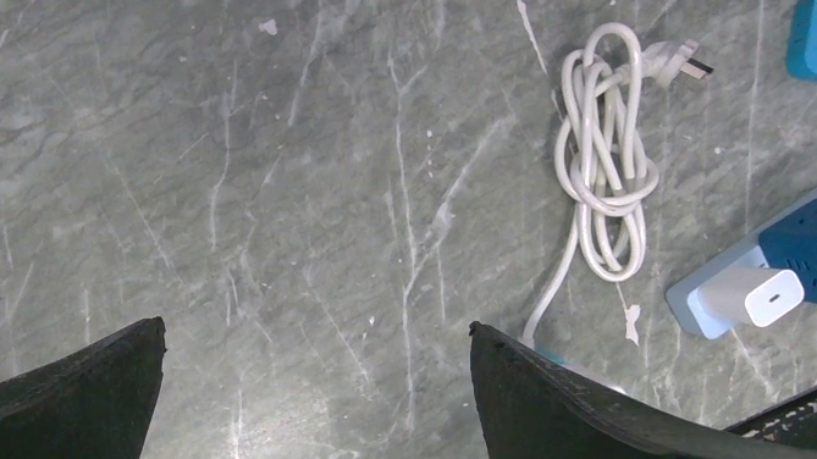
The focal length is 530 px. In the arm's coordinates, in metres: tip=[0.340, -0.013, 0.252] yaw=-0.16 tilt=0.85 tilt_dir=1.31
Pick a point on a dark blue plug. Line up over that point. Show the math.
Dark blue plug: at (807, 242)
Where the gripper would land: (291, 277)
Error right in the picture ≈ 0.354 m
Error up in the picture ≈ 0.030 m
Picture right, in the arm's axes = (cos(yaw), sin(yaw)) = (cos(-0.16), sin(-0.16)) = (0.987, -0.159)
Picture up, in the arm's axes = (-sin(yaw), cos(yaw)) = (0.159, 0.987)
Move = error right × picture right + error up × picture up = 0.354 × (0.987, -0.159) + 0.030 × (0.159, 0.987) = (0.354, -0.027) m
Goal = tip + move = (0.340, -0.013) + (0.354, -0.027) = (0.694, -0.040) m
Length of the move = √(0.354² + (-0.027)²) = 0.355 m
Lined up already (within 0.02 m)? 0.355 ≥ 0.02, so no
